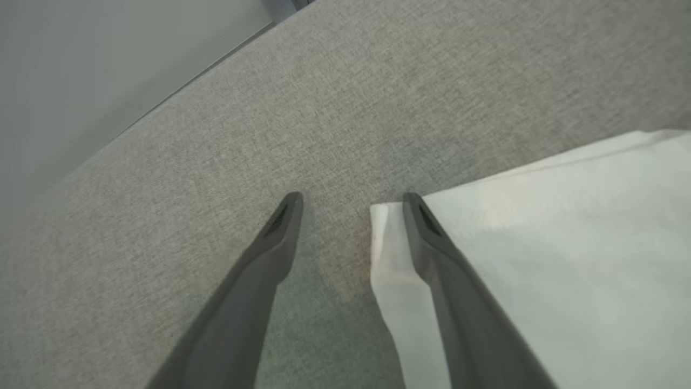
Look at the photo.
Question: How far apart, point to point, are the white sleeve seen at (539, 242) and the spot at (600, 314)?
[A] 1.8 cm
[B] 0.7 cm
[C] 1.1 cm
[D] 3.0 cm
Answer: D

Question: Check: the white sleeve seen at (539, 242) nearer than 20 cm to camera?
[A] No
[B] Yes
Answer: B

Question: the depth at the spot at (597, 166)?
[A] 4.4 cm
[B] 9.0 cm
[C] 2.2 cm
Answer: B

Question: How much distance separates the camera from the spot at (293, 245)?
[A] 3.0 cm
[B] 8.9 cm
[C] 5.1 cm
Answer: B

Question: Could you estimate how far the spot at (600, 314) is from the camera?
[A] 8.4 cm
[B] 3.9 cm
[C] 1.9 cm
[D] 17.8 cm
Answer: A

